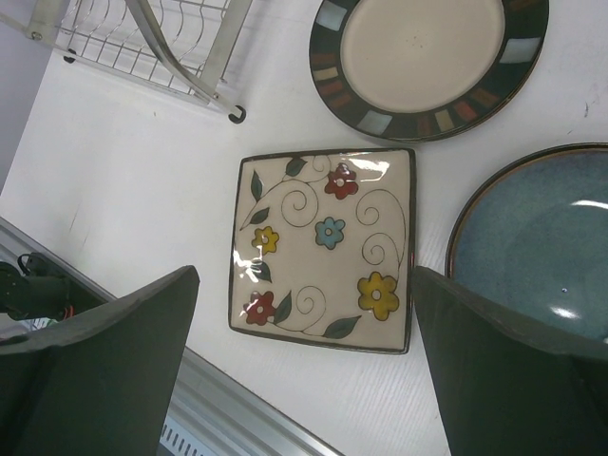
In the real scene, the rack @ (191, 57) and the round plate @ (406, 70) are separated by 12.6 in, point to point.
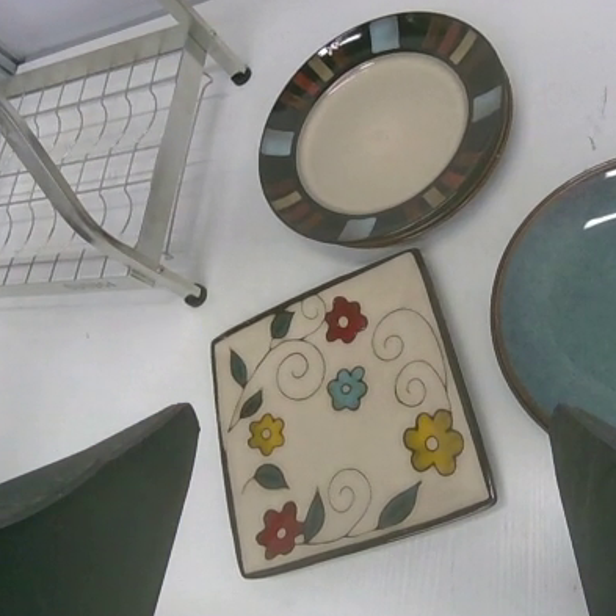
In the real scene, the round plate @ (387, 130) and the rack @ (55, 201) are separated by 10.7 in, point to point.
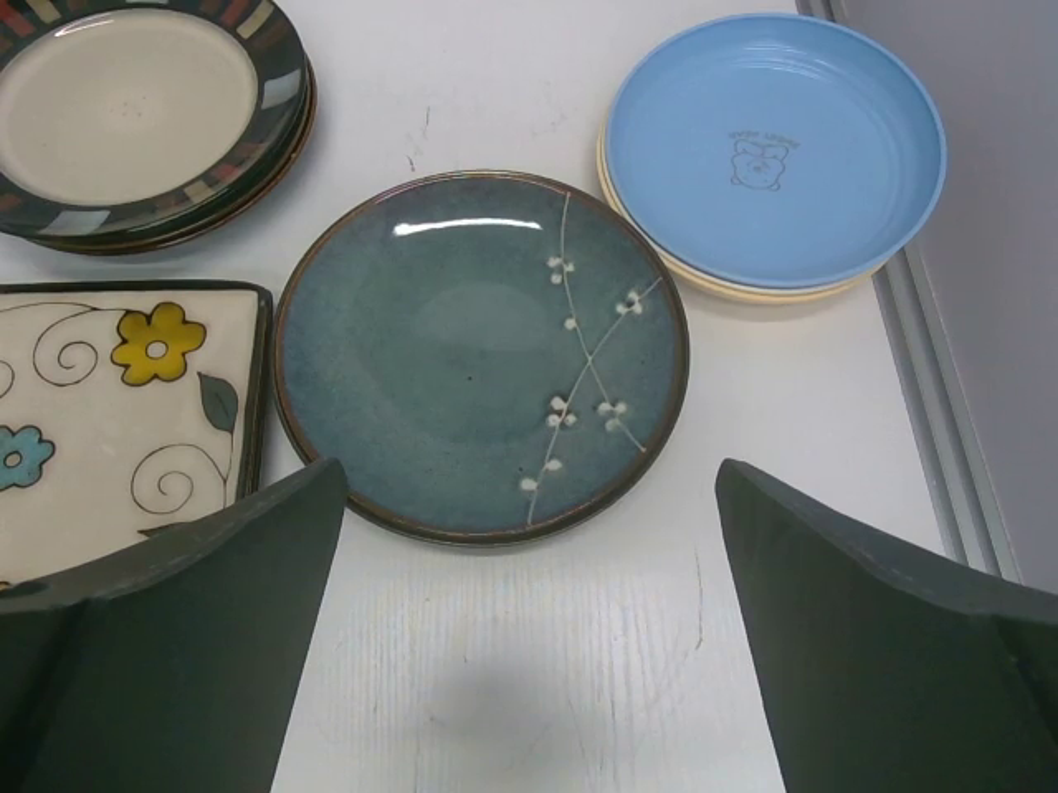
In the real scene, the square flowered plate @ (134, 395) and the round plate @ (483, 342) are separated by 7.5 in, point to point.
